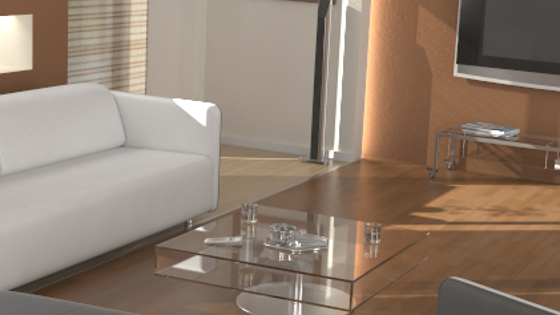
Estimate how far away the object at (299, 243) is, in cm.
510.7
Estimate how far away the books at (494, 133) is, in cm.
807.8
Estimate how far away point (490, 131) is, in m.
8.07
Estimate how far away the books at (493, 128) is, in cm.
807.3
